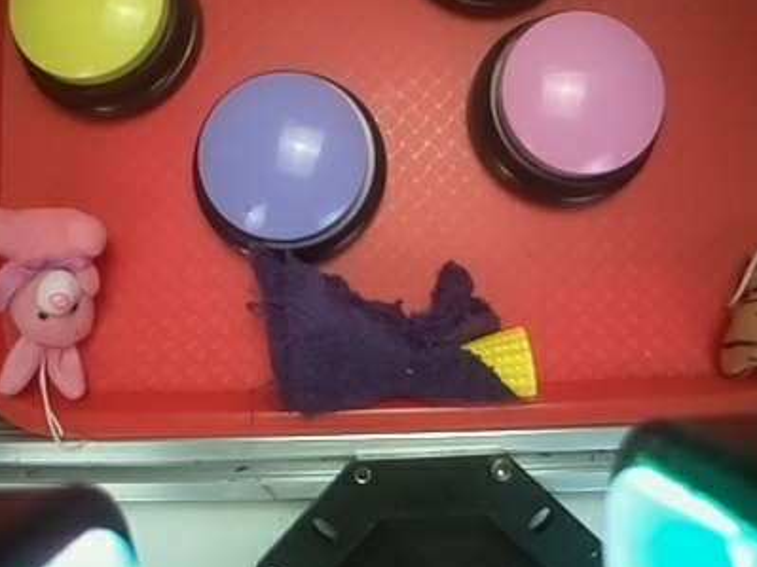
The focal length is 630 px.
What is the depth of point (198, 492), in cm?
27.6
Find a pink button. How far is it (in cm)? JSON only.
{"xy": [579, 91], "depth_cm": 25.7}
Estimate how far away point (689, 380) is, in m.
0.279
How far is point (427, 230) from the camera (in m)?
0.282
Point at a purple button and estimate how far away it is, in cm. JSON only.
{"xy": [291, 156], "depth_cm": 25.8}
